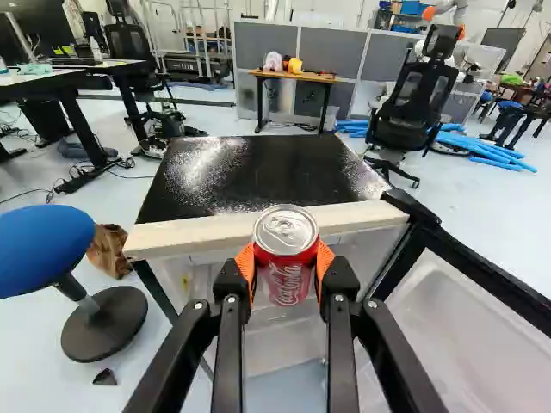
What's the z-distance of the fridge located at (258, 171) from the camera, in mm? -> about 429 mm
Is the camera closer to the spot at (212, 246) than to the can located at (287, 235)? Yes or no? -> no
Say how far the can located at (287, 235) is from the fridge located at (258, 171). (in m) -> about 0.293 m
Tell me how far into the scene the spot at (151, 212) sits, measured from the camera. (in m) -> about 0.315 m
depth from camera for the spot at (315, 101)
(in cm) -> about 290.8 cm
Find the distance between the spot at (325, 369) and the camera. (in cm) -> about 82.7 cm
